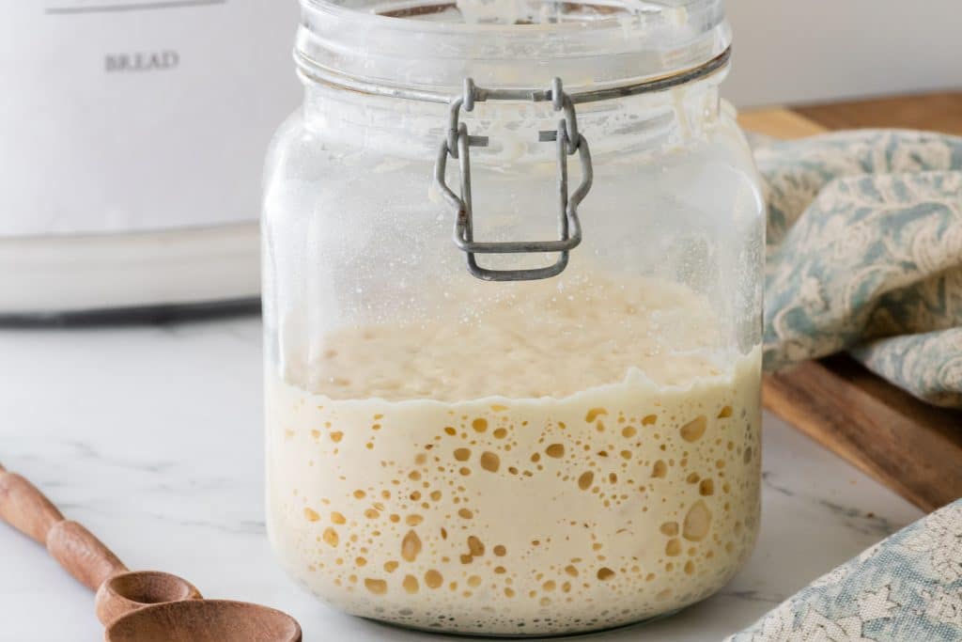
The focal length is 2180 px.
The metal wire clasp — how wide is it in reality? Something like 3.4 centimetres.
I'd like the real length of the jar neck, please. Best guess, 9.8 centimetres.
